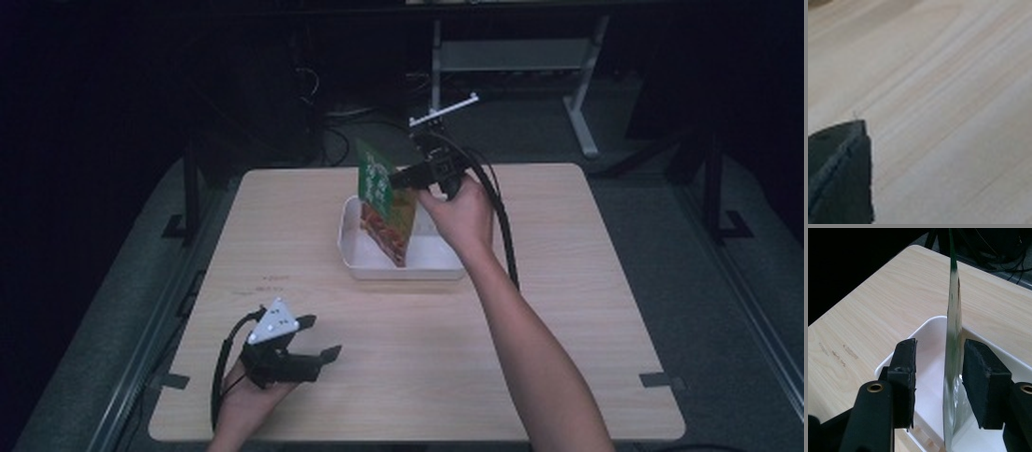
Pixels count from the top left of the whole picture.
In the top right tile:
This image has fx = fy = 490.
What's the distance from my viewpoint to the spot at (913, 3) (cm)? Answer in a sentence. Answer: The spot at (913, 3) is at a depth of 22.9 cm.
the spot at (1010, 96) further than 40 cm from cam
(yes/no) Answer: No.
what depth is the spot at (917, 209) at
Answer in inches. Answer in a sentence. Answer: From the lens, the spot at (917, 209) is about 6.6 in away.
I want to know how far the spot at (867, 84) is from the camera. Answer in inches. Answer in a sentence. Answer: Relative to the camera, the spot at (867, 84) sits at a depth of 7.9 in.
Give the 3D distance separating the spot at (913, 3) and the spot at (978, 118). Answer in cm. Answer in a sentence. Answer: The spot at (913, 3) and the spot at (978, 118) are 7.2 cm apart.
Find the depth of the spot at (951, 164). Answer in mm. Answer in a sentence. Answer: The estimated depth of the spot at (951, 164) from the camera is 177 mm.
